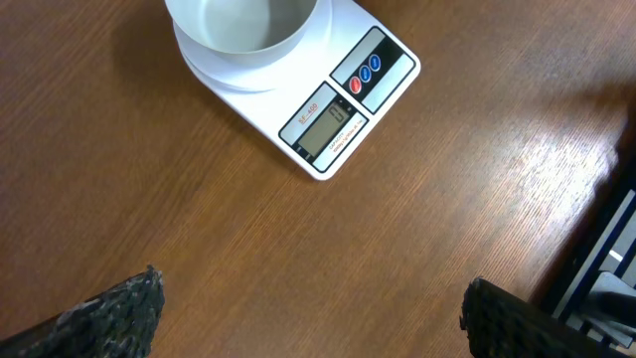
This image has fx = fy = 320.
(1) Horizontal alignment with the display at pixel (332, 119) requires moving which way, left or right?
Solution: right
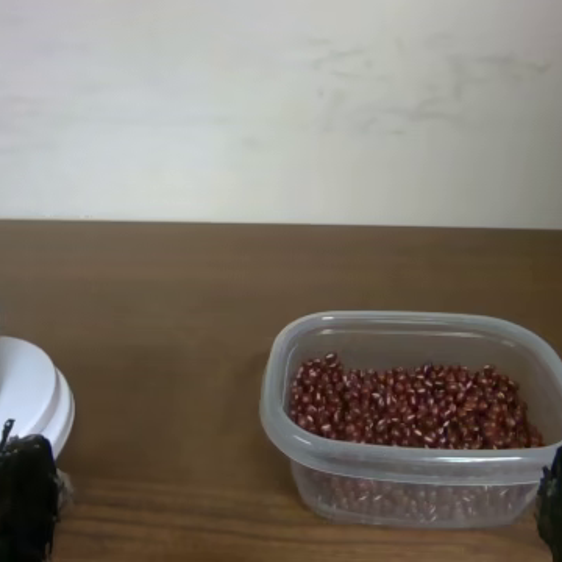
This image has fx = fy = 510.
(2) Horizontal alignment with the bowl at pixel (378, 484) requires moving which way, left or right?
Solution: right
